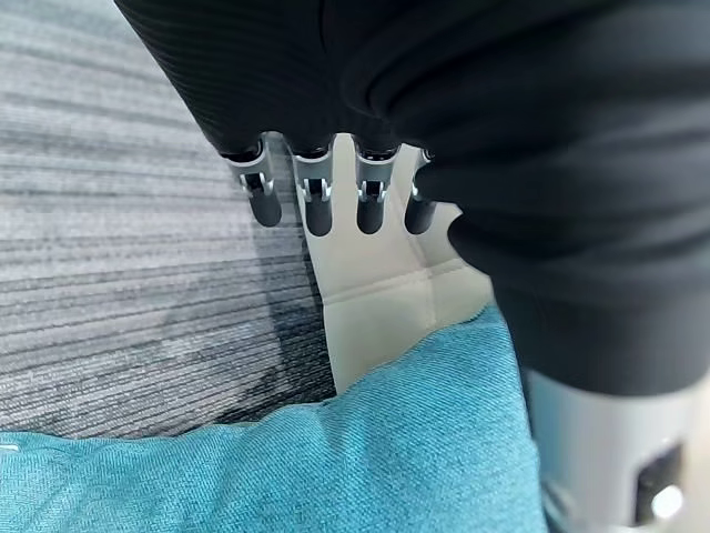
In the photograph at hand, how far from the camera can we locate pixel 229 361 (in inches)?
12.58

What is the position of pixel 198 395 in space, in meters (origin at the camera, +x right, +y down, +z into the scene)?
(-0.140, 0.093, 0.296)

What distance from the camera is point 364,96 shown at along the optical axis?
72 millimetres

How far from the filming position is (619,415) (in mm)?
60

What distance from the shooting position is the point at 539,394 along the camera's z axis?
0.071 metres

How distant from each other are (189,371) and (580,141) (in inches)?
12.70

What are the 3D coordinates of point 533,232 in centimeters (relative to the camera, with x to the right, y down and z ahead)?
(2.9, -0.9, 5.8)

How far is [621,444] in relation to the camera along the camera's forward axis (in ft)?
0.202

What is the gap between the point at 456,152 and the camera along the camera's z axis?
0.064 metres

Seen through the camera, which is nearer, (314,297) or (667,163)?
(667,163)

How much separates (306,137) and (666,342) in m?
0.102

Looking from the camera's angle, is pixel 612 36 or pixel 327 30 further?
pixel 327 30

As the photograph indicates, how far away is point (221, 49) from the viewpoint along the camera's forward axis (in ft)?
0.236

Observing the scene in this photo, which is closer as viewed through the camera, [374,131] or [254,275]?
[374,131]

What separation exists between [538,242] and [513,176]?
0.012m

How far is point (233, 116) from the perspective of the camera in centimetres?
9.6

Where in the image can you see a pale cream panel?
[377, 300]

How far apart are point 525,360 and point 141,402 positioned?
29.9 centimetres
